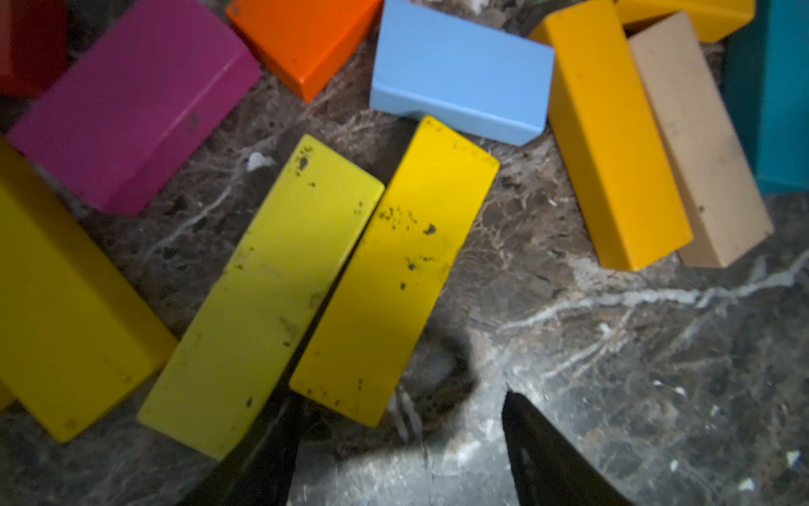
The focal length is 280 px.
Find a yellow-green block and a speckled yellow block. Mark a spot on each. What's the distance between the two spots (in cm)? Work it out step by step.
Yellow-green block: at (262, 297), depth ≈ 8.4 cm
Speckled yellow block: at (394, 271), depth ≈ 9.0 cm
Gap across the image ≈ 4.0 cm
Depth gap = 9.0 - 8.4 = 0.6 cm
Straight-line distance = √(gap across the image² + depth gap²) = √(4.0² + 0.6²) = 4.0 cm
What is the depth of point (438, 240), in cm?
9.2
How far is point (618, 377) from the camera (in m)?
0.117
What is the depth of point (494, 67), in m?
0.094
